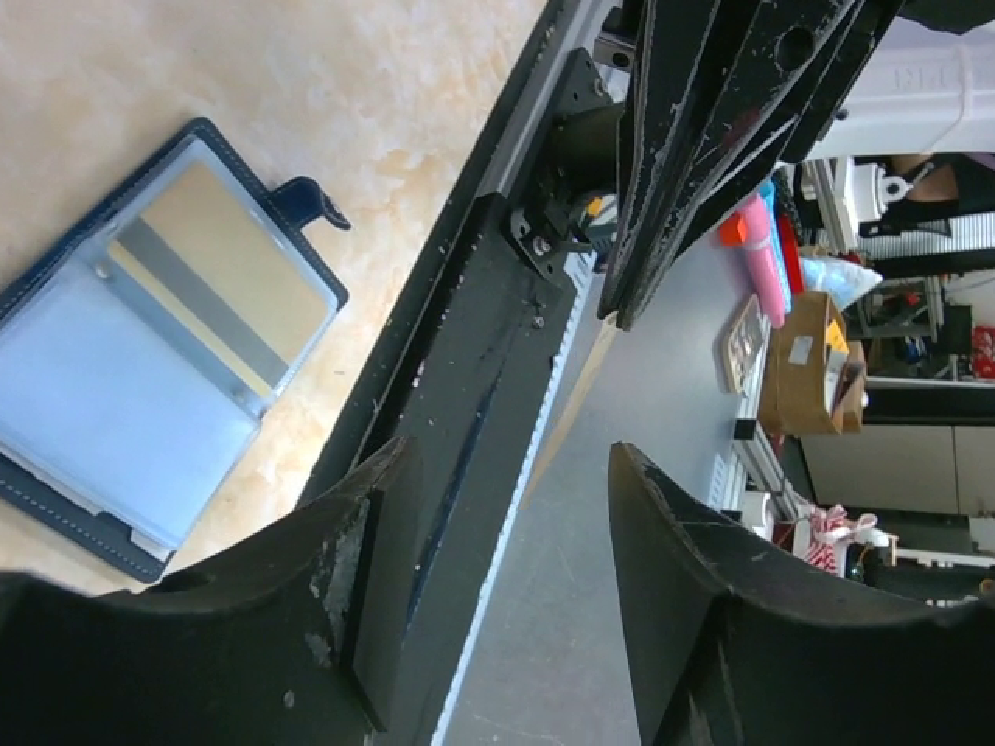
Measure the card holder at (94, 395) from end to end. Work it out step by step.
True size ≈ 15.7 cm
Endpoints: (11, 502), (243, 164)
Size in pixels = √((243 − 11)² + (502 − 164)²) = 410 px
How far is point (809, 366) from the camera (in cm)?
305.8
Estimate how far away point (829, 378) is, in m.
3.115
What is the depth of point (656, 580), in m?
0.096
